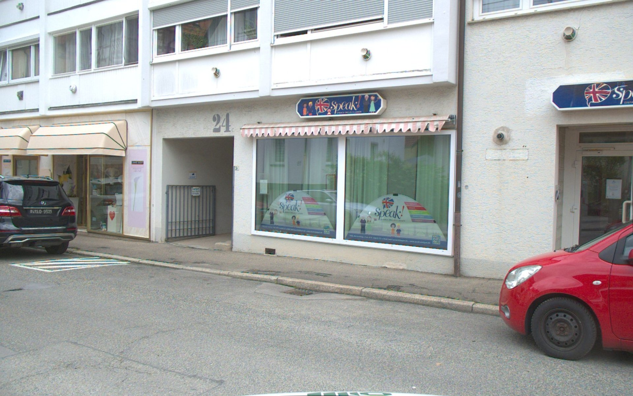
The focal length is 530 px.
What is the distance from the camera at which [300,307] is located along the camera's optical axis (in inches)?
297

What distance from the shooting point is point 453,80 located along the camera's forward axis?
367 inches

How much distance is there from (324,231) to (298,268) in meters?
1.10

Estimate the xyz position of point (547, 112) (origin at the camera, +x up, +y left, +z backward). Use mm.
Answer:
(1286, -3679, -8689)

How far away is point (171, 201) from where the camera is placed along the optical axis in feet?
46.7

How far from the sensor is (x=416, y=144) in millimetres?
10112

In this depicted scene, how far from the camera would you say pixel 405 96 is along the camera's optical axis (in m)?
10.1

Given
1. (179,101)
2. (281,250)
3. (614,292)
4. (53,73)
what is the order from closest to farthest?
1. (614,292)
2. (281,250)
3. (179,101)
4. (53,73)

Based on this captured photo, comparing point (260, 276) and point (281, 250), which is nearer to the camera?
point (260, 276)

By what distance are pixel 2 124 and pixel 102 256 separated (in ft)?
30.6

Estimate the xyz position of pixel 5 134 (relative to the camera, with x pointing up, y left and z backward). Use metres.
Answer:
(1.85, 10.23, -17.21)

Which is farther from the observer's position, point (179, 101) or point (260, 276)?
point (179, 101)

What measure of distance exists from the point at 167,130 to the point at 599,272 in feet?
36.8

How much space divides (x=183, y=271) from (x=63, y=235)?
3.20 meters

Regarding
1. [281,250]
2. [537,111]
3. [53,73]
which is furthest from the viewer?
[53,73]

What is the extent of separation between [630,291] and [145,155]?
12104 mm

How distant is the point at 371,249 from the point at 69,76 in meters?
11.1

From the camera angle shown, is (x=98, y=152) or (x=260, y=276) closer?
(x=260, y=276)

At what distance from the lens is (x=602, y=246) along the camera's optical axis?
5.14m

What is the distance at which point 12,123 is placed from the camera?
18.2 m

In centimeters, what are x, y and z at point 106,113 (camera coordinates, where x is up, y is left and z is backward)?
(217, 603, -1490)

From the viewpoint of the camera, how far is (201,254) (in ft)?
41.0

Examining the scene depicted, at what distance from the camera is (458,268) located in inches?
370
